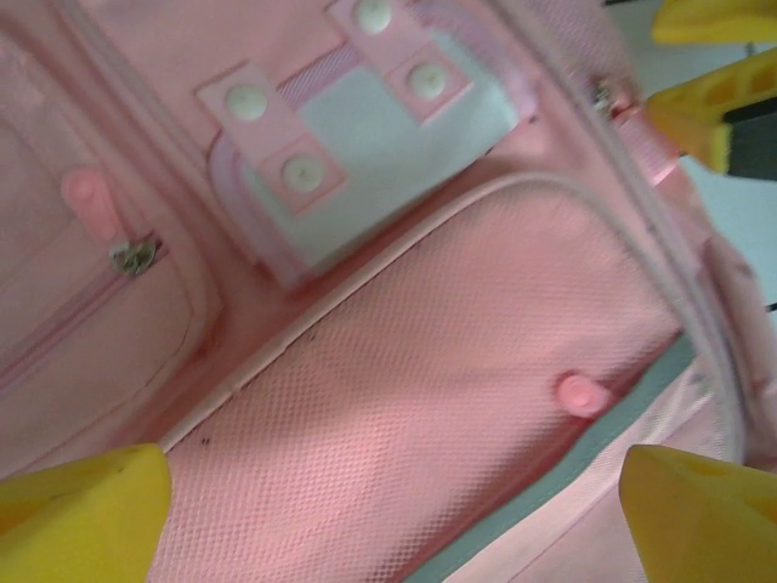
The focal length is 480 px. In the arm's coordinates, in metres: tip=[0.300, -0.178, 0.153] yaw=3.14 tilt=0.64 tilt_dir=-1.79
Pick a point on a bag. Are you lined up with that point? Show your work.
Bag: pixel (381, 258)
Going straight down, the gripper lands at: (361, 431)
Gap right in the image ≈ 0.006 m
Gap up in the image ≈ 0.056 m
Image right, in the arm's axes = (cos(yaw), sin(yaw)) = (cos(3.14), sin(3.14)) = (-1.000, 0.002)
Image up, in the arm's axes = (-sin(yaw), cos(yaw)) = (-0.002, -1.000)
Move = gap right · image right + gap up · image up = 0.006 · (-1.000, 0.002) + 0.056 · (-0.002, -1.000) = (-0.006, -0.056) m
Goal = tip + move = (0.300, -0.178) + (-0.006, -0.056) = (0.294, -0.234) m
Length of the move = √((-0.006)² + (-0.056)²) = 0.056 m
Lined up (within 0.02 m)? 0.056 ≥ 0.02, so no
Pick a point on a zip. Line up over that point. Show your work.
Zip: pixel (33, 349)
Going straight down, the gripper lands at: (361, 431)
Gap right in the image ≈ -0.113 m
Gap up in the image ≈ 0.027 m
Image right, in the arm's axes = (cos(yaw), sin(yaw)) = (cos(3.14), sin(3.14)) = (-1.000, 0.002)
Image up, in the arm's axes = (-sin(yaw), cos(yaw)) = (-0.002, -1.000)
Move = gap right · image right + gap up · image up = -0.113 · (-1.000, 0.002) + 0.027 · (-0.002, -1.000) = (0.113, -0.027) m
Goal = tip + move = (0.300, -0.178) + (0.113, -0.027) = (0.413, -0.205) m
Length of the move = √(0.113² + (-0.027)²) = 0.116 m
Lined up before the move (within 0.02 m)? 0.116 ≥ 0.02, so no
